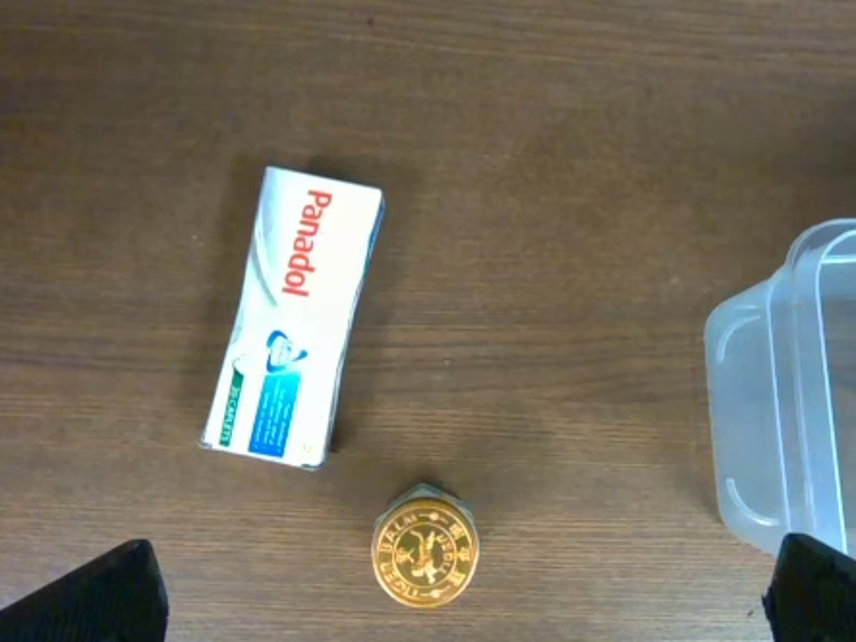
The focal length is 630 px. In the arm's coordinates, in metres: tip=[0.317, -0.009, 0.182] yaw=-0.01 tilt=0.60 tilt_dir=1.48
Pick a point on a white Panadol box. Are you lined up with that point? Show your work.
White Panadol box: at (292, 316)
Where the gripper would land if it went straight down: (448, 484)
Offset right in the image ≈ -0.066 m
Offset up in the image ≈ 0.069 m
Image right, in the arm's axes = (cos(yaw), sin(yaw)) = (cos(-0.01), sin(-0.01)) = (1.000, -0.010)
Image up, in the arm's axes = (-sin(yaw), cos(yaw)) = (0.010, 1.000)
Move = offset right * image right + offset up * image up = -0.066 * (1.000, -0.010) + 0.069 * (0.010, 1.000) = (-0.065, 0.070) m
New position = tip + move = (0.317, -0.009) + (-0.065, 0.070) = (0.252, 0.061) m
Length of the move = sqrt((-0.065)^2 + 0.070^2) = 0.096 m
Lined up (within 0.02 m)? 0.096 >= 0.02, so no
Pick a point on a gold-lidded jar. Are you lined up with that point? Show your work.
Gold-lidded jar: at (426, 552)
Where the gripper would land if it went straight down: (448, 484)
Offset right in the image ≈ -0.009 m
Offset up in the image ≈ -0.021 m
Image right, in the arm's axes = (cos(yaw), sin(yaw)) = (cos(-0.01), sin(-0.01)) = (1.000, -0.010)
Image up, in the arm's axes = (-sin(yaw), cos(yaw)) = (0.010, 1.000)
Move = offset right * image right + offset up * image up = -0.009 * (1.000, -0.010) + (-0.021) * (0.010, 1.000) = (-0.009, -0.021) m
New position = tip + move = (0.317, -0.009) + (-0.009, -0.021) = (0.308, -0.030) m
Length of the move = sqrt((-0.009)^2 + (-0.021)^2) = 0.023 m
Lined up (within 0.02 m)? 0.023 >= 0.02, so no
